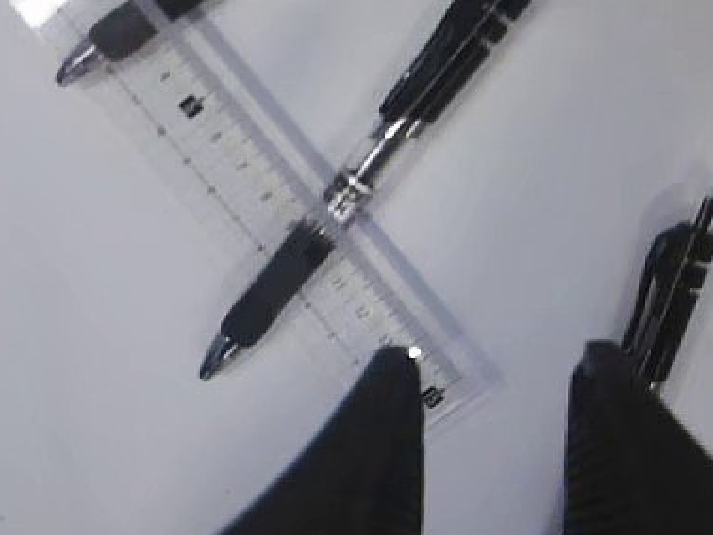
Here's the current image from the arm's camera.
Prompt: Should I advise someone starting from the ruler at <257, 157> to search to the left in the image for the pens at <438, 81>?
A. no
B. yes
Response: A.

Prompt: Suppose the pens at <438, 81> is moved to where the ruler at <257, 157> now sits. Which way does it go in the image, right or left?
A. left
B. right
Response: A.

